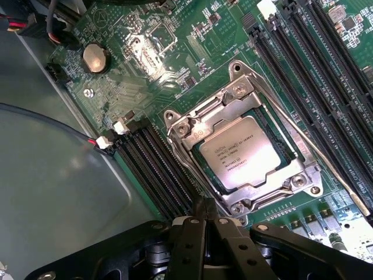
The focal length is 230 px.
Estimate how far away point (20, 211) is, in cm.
11.8
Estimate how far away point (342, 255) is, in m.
0.080
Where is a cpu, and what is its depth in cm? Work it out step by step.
Location: (243, 153)
Endpoints: (224, 130), (260, 183)
Size in the image = √((260 - 224)² + (183 - 130)²) = 64 px
Real size ≈ 4.3 cm
Distance from the camera = focal length × real size / size in the image = 230 × 4.3 / 64 = 15.5 cm
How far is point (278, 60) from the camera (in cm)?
13.4
